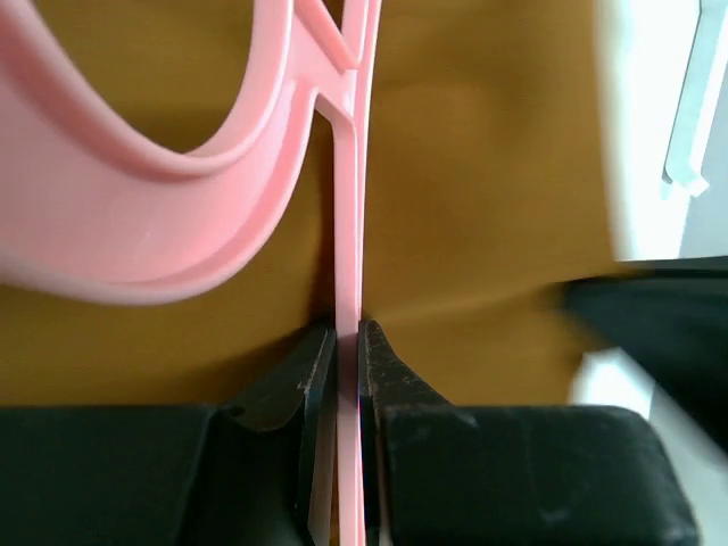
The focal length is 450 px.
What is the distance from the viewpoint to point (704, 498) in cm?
51.6

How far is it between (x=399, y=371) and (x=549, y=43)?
0.122 m

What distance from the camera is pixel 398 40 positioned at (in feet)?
0.451

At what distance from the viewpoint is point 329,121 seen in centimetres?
12.4

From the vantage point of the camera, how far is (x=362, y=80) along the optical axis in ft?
0.424

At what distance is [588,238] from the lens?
0.531ft

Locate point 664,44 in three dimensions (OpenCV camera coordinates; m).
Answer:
(0.241, -0.190, 0.357)

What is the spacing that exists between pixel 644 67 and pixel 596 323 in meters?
0.295

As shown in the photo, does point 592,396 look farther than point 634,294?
Yes

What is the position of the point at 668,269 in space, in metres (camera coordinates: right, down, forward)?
(0.098, -0.003, 0.143)

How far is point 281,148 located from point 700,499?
2.149 feet

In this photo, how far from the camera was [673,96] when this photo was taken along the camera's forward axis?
382mm

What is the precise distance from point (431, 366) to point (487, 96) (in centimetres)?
9.5

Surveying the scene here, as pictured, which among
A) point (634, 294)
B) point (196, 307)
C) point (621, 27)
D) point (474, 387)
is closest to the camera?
point (196, 307)

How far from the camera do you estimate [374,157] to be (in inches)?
5.52

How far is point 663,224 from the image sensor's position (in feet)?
1.361

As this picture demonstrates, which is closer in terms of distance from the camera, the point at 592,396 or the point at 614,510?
the point at 614,510
